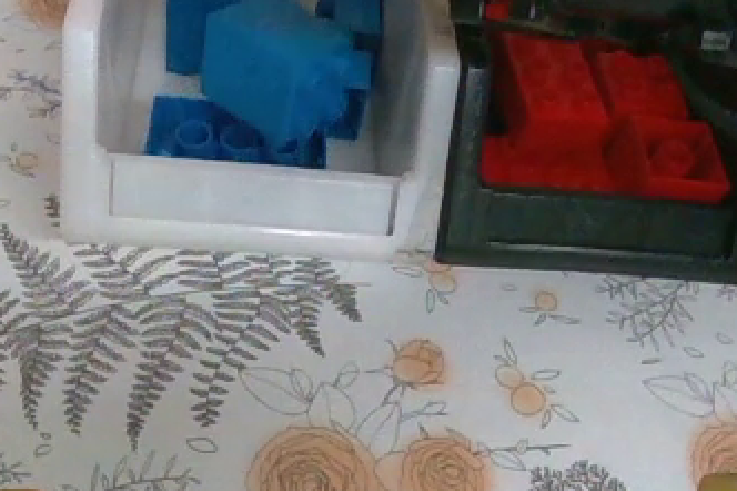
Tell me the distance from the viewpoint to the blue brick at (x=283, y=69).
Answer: Around 11.7 inches
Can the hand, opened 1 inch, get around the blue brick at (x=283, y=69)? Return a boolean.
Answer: False
